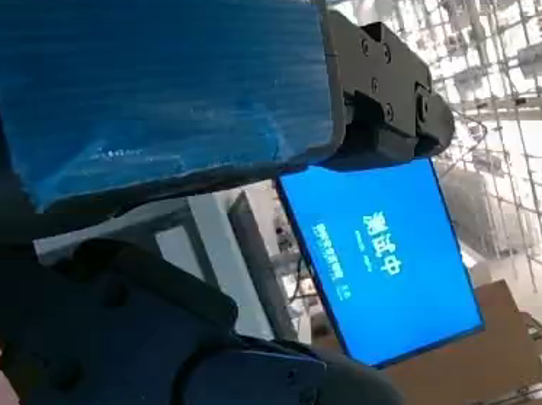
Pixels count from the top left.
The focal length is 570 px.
Measure the surface at (391, 299) to the surface at (379, 267), straight line. Report lengths in cm. Spell it out. -> Eight centimetres
camera to the surface at (391, 299) distance pls
Report lengths in cm. Spell it out. -> One hundred thirty centimetres
Quick one: depth of the surface at (359, 321)? Report lengths in cm. Spell it out. -> One hundred thirty centimetres
how far apart the surface at (446, 244) and the surface at (423, 266)
Report lengths in cm. Spell it out. -> Eight centimetres
How far is the surface at (449, 292) to the surface at (359, 321)? Report lengths in cm. Spell it out. -> Twenty-three centimetres
What's the depth of the surface at (423, 266) in this frame? Report lengths in cm. Spell it out. -> One hundred thirty centimetres
Is the surface at (449, 292) less than 300 centimetres away from where the picture was taken? -> Yes
